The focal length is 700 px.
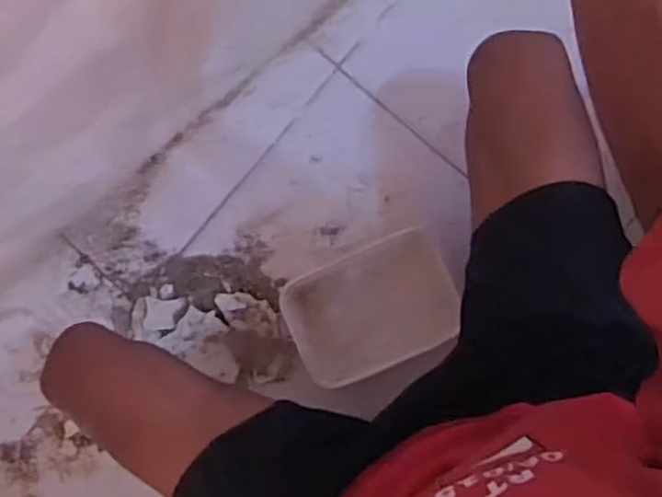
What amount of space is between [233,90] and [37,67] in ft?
1.18

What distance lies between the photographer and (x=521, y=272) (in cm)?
61.5

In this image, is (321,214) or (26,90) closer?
(26,90)

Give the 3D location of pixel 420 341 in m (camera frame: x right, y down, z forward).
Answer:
(0.109, 0.113, 0.849)

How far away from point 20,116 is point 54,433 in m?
0.49

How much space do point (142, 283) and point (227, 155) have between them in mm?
202

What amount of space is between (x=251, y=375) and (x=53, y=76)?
17.66 inches

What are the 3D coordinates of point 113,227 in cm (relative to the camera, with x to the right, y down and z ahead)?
(-28.6, -2.7, 91.8)

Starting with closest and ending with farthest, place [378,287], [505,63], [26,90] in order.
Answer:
[26,90] < [505,63] < [378,287]

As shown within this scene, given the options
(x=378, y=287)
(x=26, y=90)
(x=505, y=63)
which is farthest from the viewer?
(x=378, y=287)

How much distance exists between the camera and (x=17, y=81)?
0.56 metres

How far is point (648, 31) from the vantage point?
319 millimetres

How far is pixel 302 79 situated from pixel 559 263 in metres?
0.45

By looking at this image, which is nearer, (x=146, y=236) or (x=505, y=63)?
(x=505, y=63)

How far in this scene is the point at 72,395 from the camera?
0.70 m

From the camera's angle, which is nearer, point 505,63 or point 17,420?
point 505,63

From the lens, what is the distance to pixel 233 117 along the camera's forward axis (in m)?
0.91

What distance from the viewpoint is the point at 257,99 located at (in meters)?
0.91

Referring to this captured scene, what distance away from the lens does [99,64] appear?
2.038 feet

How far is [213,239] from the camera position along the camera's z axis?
903 millimetres

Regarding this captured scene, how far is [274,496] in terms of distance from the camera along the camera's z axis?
25.26 inches

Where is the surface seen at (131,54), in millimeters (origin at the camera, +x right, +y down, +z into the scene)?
(-182, -177, 639)

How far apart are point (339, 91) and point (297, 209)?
15.8 cm
